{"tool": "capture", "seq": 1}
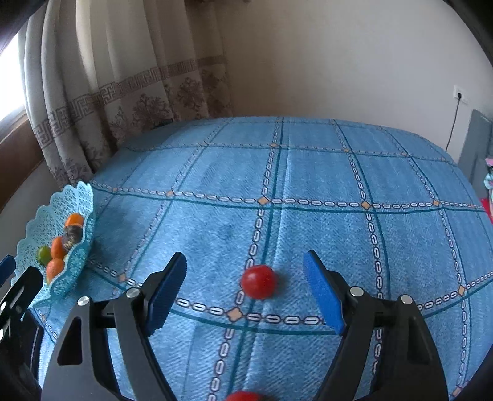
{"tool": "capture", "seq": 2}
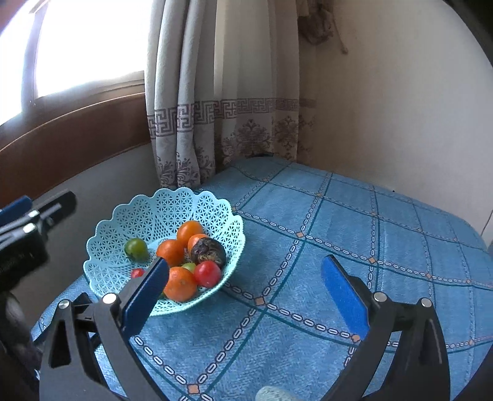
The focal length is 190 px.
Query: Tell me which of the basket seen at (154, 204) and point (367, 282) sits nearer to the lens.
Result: point (367, 282)
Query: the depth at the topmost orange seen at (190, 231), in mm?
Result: about 254 millimetres
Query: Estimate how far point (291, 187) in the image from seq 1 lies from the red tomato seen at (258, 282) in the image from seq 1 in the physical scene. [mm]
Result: about 133 millimetres
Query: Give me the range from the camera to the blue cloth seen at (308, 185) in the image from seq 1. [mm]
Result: about 231 millimetres
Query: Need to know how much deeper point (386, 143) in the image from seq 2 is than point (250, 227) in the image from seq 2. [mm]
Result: about 500 millimetres
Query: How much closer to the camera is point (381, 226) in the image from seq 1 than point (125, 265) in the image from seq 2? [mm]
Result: 51 millimetres
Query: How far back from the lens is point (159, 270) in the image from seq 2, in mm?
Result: about 89 millimetres
